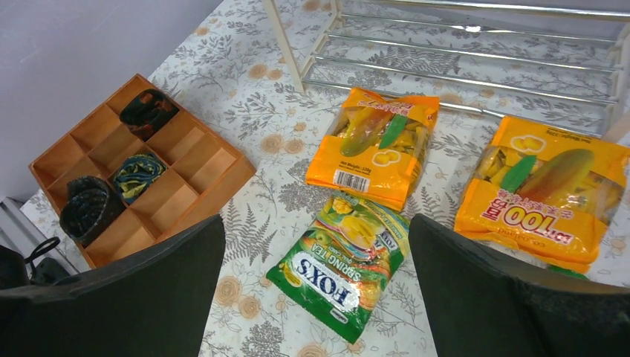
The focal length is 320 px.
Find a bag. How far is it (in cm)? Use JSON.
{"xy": [368, 160], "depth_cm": 40.7}
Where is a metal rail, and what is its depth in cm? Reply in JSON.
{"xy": [593, 68], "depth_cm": 45.9}
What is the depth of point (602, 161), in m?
0.33
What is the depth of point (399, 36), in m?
0.58
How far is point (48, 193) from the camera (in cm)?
53.4
